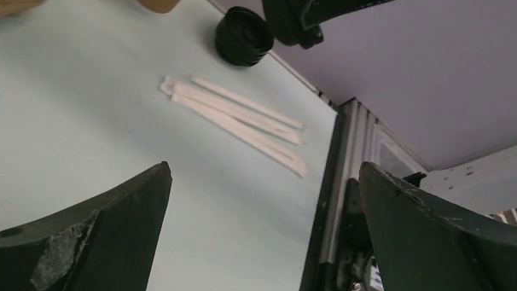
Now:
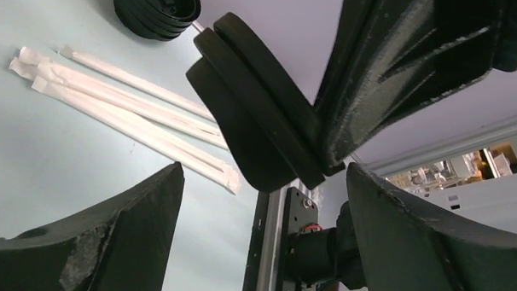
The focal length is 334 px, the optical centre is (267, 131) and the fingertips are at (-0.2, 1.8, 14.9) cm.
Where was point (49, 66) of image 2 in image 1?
[180, 86]
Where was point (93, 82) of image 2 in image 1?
[205, 96]
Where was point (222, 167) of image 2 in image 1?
[292, 157]
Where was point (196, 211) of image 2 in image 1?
[273, 186]
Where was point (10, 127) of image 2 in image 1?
[161, 123]
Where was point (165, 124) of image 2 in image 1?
[252, 124]
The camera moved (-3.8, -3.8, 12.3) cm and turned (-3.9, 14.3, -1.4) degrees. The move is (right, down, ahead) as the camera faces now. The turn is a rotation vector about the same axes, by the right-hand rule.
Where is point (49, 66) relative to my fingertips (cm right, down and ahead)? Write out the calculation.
In image 1: (180, 86)
Lens distortion: small, but the point shifts too little to triangulate reliably
Depth ≈ 27.2 cm
Right of the camera ≈ -18.0 cm
Down from the camera ≈ -5.4 cm
Offset = (right, down, depth) − fingertips = (-18.0, -5.4, 27.2) − (-0.2, 1.8, 14.9) = (-17.8, -7.2, 12.3) cm
Between the fingers? no
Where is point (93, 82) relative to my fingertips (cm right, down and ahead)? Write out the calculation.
In image 1: (205, 96)
Lens distortion: small
With the camera's turn undone = (205, 96) rotated by (3.9, -14.3, 1.4) degrees = (113, 66)
Parallax in x = 113 − 93 = 20 px
Pixels from centre = 113 − 267 = -154 px
Depth = (focal length × move right − pixels from centre × move ahead) / parallax = (334 × (-3.8) − (-154) × 12.3) / 20 = (-1269.2 − (-1894.2)) / 20 = 625 / 20 = 31.2 cm
Right of the camera ≈ -16.4 cm
Down from the camera ≈ -4.6 cm
Offset = (right, down, depth) − fingertips = (-16.4, -4.6, 31.2) − (-0.2, 1.8, 14.9) = (-16.2, -6.4, 16.3) cm
Between the fingers? no
